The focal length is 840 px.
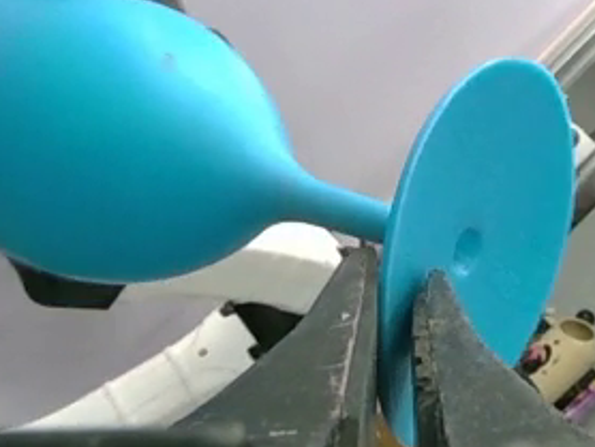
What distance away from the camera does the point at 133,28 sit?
204 mm

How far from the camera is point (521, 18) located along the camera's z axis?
88.0 cm

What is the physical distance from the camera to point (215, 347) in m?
0.638

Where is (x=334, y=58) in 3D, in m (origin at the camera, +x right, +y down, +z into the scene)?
(0.039, -0.167, 0.842)

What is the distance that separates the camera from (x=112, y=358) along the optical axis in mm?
933

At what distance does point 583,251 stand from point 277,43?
276.7cm

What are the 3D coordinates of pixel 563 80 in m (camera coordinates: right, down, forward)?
(0.287, -0.154, 0.870)

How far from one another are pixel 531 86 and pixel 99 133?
0.092 metres

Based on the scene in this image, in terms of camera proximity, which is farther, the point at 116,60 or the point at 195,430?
the point at 116,60

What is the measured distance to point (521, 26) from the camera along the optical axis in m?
0.886

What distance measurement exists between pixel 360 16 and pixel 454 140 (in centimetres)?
70.8

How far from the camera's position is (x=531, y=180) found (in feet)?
0.557

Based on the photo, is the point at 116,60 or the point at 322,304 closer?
the point at 322,304

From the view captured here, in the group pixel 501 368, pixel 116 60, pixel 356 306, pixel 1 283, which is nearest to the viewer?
pixel 501 368

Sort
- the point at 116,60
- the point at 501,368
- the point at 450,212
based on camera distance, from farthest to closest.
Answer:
the point at 116,60 → the point at 450,212 → the point at 501,368

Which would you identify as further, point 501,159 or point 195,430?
point 501,159

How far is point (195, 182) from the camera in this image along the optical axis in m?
0.185

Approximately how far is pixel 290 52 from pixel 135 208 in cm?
65.9

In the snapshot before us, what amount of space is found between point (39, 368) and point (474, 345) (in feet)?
2.857

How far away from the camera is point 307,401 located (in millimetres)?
87

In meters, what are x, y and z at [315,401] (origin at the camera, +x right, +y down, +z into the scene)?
(0.002, 0.018, 0.087)

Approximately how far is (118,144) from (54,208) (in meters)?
0.021

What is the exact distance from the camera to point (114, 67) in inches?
7.61
